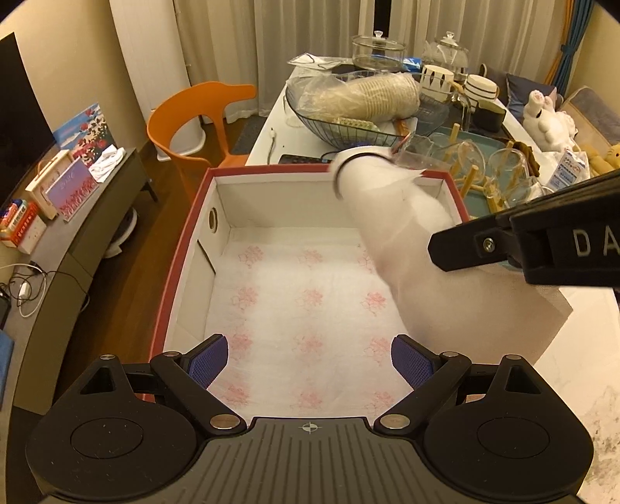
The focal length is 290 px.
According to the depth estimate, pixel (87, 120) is 908 mm from the camera.
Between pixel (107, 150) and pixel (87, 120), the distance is 200 mm.
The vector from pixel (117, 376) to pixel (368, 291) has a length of 272 mm.
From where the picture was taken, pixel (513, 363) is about 78 mm away.
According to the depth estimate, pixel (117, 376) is 70 mm from the camera.
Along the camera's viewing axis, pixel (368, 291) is 313 mm out.
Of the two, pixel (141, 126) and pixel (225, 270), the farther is pixel (141, 126).
